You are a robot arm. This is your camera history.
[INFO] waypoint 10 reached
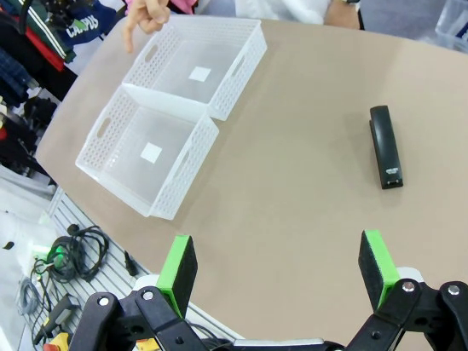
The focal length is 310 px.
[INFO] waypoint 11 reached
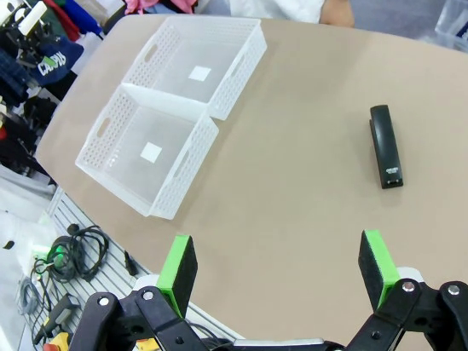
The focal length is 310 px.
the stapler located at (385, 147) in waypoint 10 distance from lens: 42.0 cm
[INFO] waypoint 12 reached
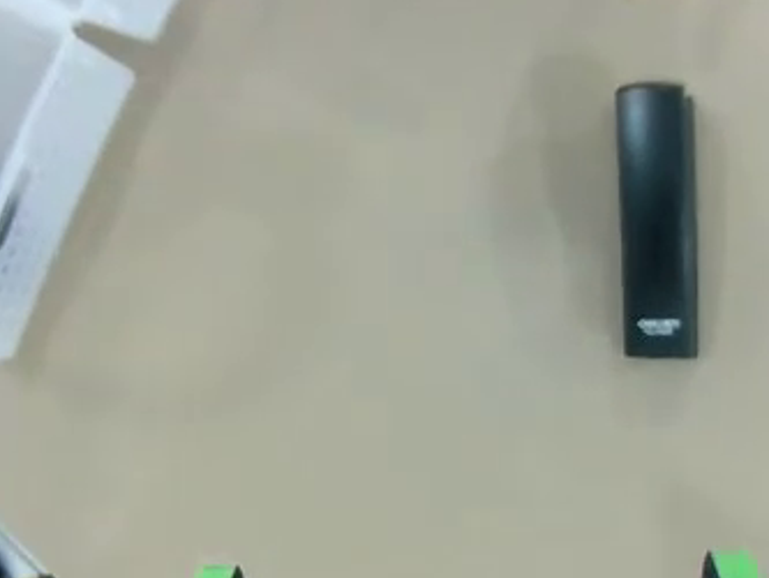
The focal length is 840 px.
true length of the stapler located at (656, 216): 11.2 cm
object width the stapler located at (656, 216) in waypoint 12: 3.1 cm
